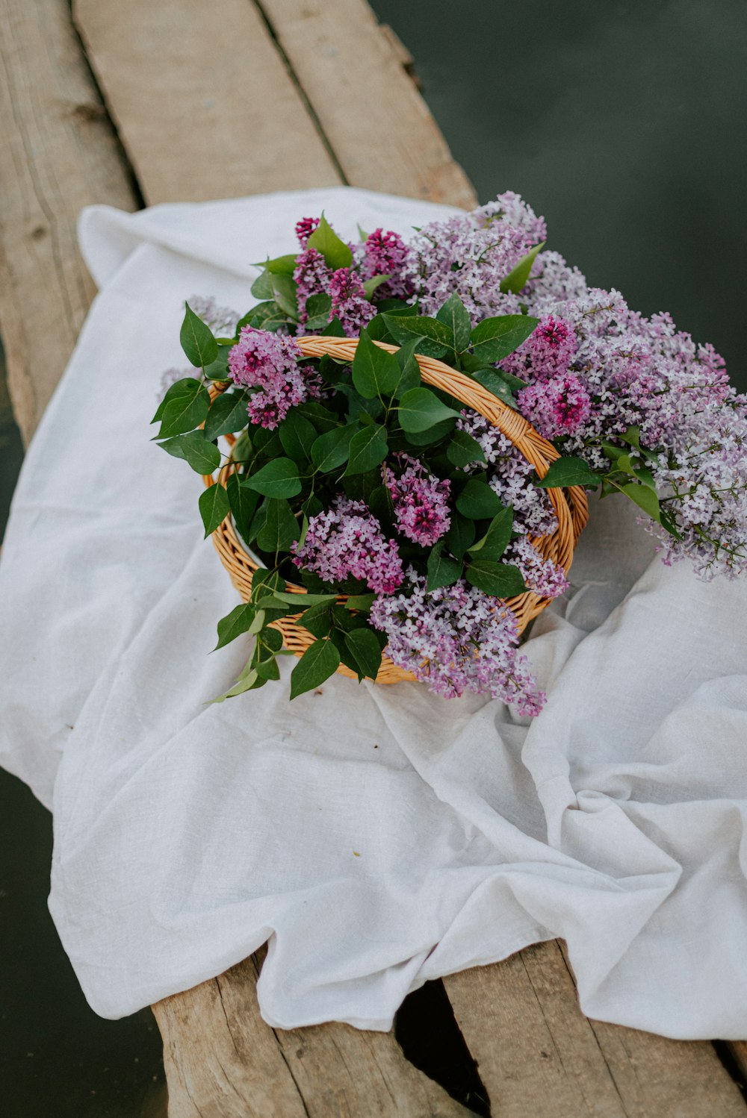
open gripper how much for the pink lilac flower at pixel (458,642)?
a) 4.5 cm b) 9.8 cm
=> b
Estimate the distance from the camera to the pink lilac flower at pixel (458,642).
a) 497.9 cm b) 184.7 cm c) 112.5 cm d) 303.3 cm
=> c
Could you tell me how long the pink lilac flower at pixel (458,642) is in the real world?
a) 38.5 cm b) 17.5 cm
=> b
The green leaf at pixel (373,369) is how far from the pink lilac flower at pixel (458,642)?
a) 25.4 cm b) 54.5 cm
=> a
